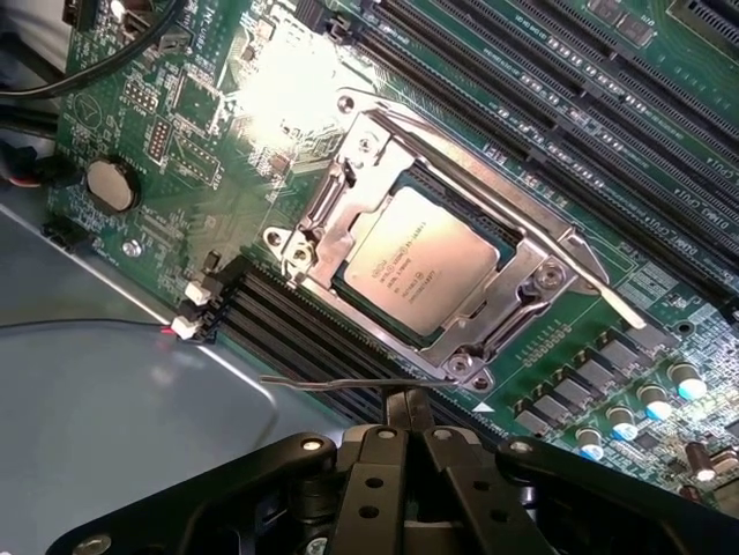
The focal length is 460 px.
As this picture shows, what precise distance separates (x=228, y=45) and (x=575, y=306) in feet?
0.45

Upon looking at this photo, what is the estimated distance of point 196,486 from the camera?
0.285 feet

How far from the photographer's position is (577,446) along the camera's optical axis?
17.1 centimetres

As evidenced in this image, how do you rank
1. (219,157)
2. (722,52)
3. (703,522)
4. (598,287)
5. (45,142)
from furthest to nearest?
(45,142) → (219,157) → (598,287) → (722,52) → (703,522)

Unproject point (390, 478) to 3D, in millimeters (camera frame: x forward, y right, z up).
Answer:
(90, 4, -39)

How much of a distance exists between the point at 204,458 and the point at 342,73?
0.458 ft

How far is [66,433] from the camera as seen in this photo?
0.15m

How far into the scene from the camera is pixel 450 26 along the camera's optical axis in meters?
0.12

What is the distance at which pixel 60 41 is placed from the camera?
0.17 meters

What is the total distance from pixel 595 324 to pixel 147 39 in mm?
159

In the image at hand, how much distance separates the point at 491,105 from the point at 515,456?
0.297ft

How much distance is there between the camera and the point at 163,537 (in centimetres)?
7.3

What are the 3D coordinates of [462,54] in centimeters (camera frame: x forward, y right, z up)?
(12.0, 2.5, 6.1)

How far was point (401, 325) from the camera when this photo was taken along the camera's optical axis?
163 mm

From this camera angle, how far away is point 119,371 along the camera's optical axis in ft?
0.56

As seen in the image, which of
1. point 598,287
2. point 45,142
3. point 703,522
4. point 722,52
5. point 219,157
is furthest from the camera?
point 45,142

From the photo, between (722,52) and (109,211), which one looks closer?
(722,52)

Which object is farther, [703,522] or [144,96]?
[144,96]

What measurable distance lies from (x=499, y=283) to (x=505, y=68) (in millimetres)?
62

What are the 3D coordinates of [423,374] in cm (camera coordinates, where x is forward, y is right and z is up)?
(17.5, 2.1, -3.5)

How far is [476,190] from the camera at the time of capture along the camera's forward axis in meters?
0.14

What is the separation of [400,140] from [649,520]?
4.20 inches

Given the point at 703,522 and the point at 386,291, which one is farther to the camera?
the point at 386,291
